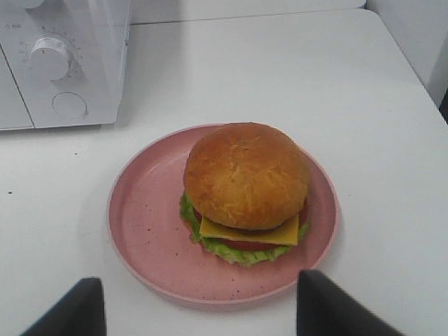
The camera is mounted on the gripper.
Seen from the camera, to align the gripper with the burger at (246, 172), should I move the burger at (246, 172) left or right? left
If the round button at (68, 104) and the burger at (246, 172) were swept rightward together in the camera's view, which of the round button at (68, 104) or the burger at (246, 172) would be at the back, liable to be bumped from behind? the round button
